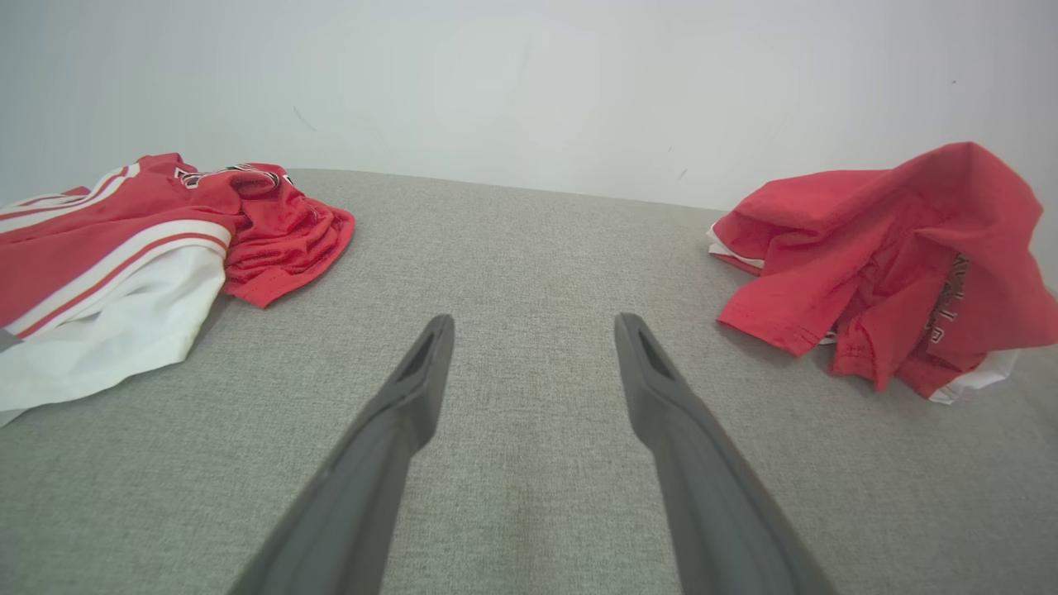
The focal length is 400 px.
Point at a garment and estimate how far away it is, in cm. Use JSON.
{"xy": [893, 264], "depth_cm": 24.7}
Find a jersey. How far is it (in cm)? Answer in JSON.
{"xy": [140, 240], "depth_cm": 23.0}
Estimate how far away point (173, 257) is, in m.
0.23
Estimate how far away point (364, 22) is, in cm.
53.4
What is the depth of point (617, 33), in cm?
54.9
